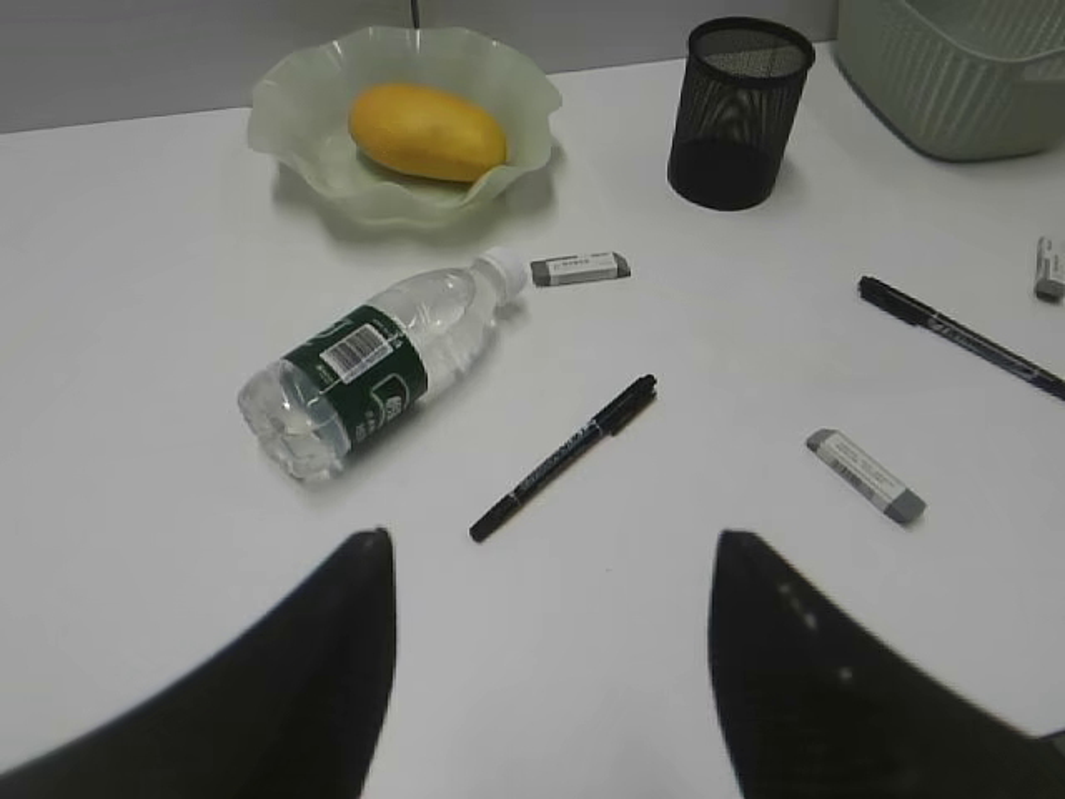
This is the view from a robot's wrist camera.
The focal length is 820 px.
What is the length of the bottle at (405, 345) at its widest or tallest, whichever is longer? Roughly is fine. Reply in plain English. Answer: I'd put the bottle at (405, 345) at 176 mm.
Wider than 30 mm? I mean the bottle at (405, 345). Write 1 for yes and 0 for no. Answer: 1
